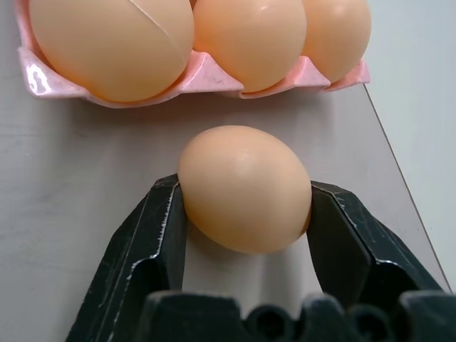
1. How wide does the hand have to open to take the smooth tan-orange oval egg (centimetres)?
I'd put it at 3.9 centimeters.
